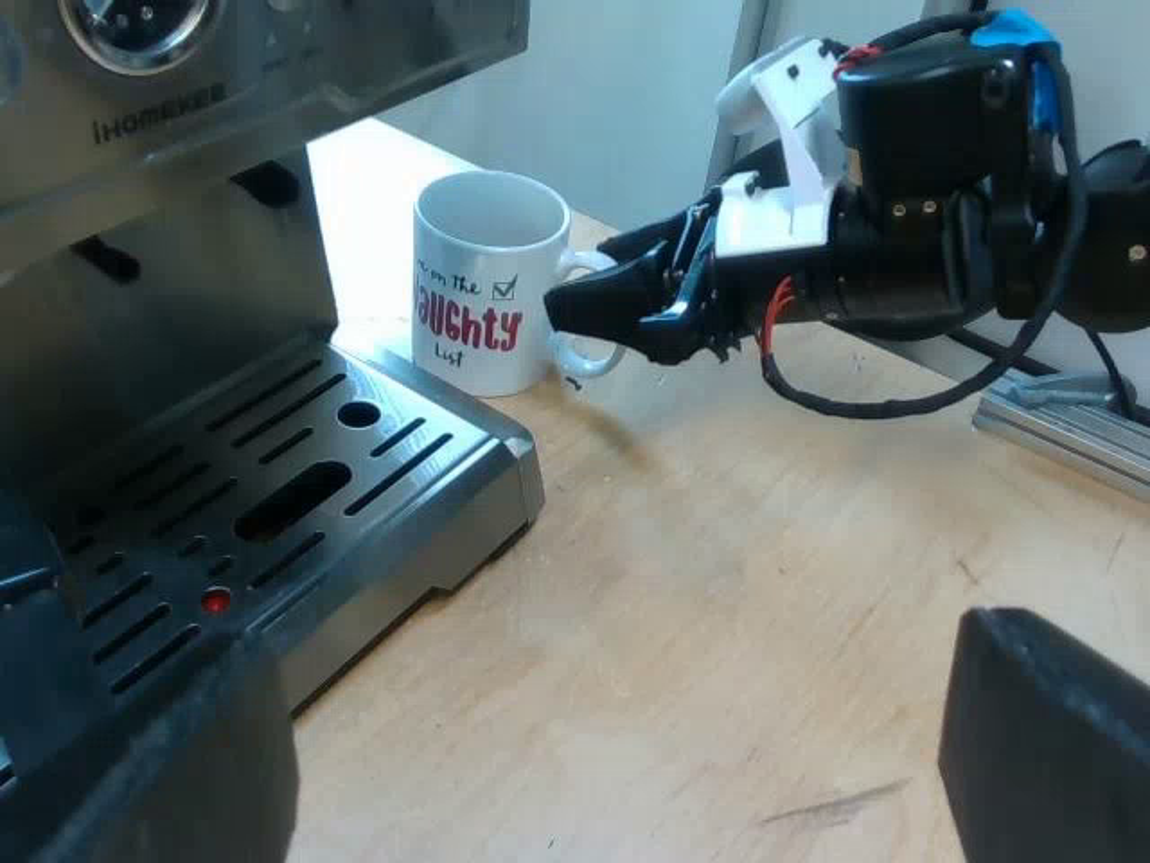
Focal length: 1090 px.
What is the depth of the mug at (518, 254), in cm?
59.0
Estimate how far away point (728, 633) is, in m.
0.488
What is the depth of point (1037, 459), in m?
0.611
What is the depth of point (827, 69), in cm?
48.0
